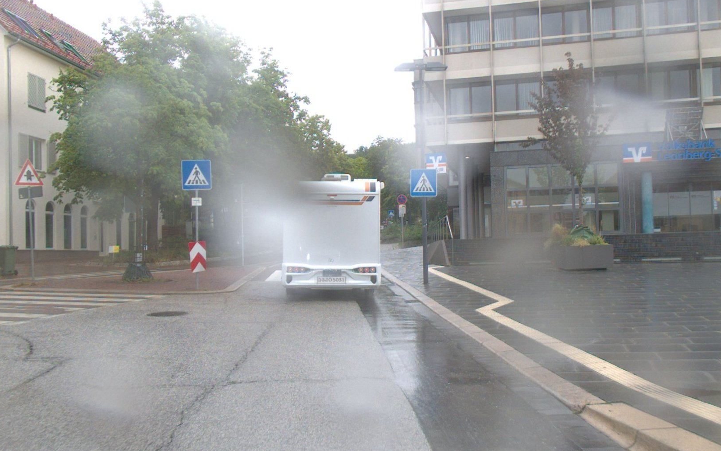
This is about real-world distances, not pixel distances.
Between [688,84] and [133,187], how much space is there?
28.5 m

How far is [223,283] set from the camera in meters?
20.8

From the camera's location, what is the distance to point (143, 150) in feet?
66.5

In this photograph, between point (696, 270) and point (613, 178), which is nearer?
point (696, 270)

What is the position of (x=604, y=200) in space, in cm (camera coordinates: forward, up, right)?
(3211, 107, 1096)

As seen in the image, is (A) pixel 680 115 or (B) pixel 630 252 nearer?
(B) pixel 630 252

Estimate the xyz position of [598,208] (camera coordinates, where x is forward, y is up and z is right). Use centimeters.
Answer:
(3211, 75, 1072)

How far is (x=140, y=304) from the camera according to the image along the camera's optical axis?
15330 mm

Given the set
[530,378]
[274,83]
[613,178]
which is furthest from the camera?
[274,83]

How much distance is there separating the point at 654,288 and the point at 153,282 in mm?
13658

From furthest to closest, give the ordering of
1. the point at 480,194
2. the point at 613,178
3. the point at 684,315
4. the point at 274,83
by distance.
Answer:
the point at 480,194
the point at 274,83
the point at 613,178
the point at 684,315

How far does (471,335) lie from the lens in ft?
35.4

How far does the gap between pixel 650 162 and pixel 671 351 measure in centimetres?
2537

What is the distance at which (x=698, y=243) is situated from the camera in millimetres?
25625

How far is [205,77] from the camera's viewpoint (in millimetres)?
32979

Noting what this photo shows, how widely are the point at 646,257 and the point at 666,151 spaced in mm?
8504

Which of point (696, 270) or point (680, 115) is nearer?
point (696, 270)

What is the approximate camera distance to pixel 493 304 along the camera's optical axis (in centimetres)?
1419

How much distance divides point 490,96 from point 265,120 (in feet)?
42.3

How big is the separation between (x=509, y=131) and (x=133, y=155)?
72.9 ft

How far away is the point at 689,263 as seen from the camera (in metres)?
24.8

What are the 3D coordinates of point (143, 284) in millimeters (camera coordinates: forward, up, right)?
(20212, -1588, -6123)

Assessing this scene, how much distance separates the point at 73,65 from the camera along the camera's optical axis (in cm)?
3980
